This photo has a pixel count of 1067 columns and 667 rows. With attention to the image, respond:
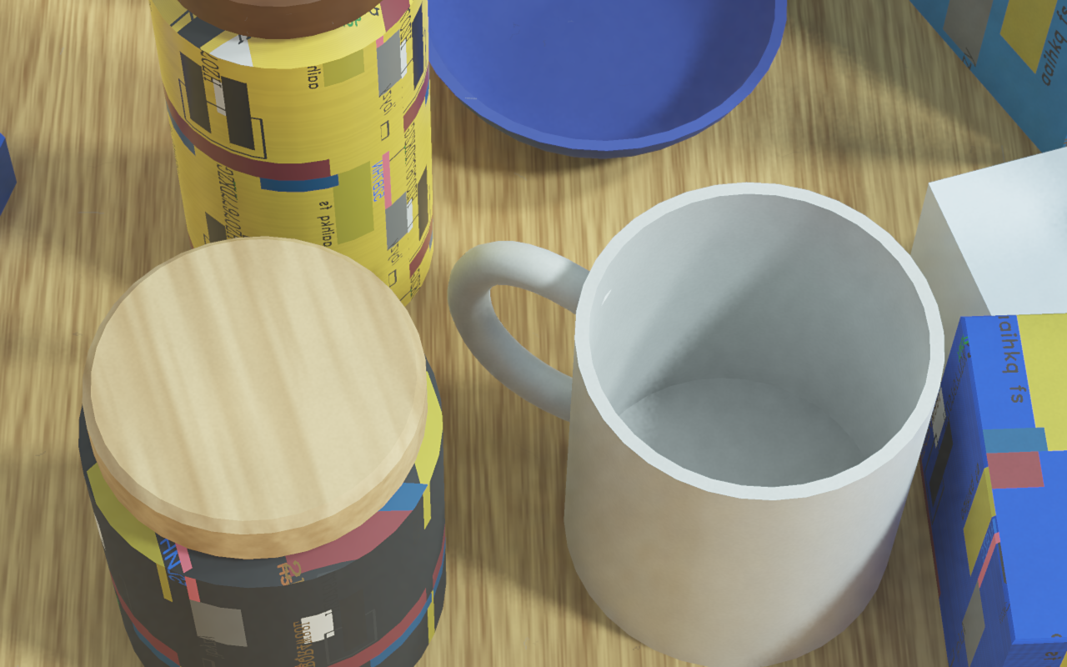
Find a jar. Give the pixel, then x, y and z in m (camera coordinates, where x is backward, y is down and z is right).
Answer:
[267, 462], at (-0.539, 0.026, -0.053)

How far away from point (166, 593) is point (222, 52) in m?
0.11

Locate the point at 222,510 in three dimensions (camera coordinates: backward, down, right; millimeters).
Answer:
(-533, 35, -62)

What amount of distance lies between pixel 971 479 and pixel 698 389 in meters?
0.09

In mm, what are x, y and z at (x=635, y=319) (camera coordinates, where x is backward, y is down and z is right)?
(-622, -3, 24)

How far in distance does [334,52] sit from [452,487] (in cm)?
13.0

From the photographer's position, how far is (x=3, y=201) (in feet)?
2.26

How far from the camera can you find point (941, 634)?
633 mm

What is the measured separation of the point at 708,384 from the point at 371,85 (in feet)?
0.43

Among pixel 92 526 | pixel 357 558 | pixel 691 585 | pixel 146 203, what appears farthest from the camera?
pixel 146 203

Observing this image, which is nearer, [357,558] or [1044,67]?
[357,558]

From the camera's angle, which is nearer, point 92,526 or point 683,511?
point 683,511

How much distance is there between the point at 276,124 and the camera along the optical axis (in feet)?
1.91

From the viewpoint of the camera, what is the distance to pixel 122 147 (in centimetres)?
70.0

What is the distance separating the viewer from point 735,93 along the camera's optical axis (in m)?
0.68

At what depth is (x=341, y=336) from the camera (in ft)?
1.82

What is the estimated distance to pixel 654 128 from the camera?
69.8 cm

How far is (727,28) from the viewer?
709mm
